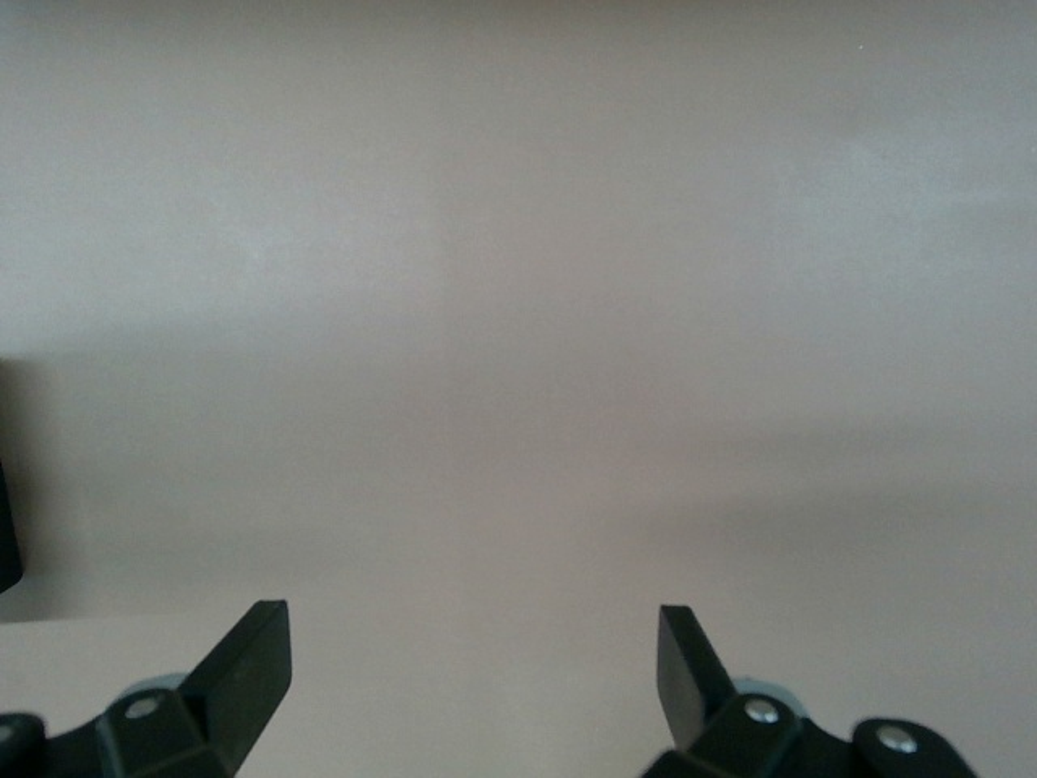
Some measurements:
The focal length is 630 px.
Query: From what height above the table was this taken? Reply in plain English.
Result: It's 22.2 inches up.
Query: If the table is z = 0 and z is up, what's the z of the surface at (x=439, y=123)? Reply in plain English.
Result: It's 0.0 inches up.
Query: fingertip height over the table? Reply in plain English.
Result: The tips are 16.2 inches up.
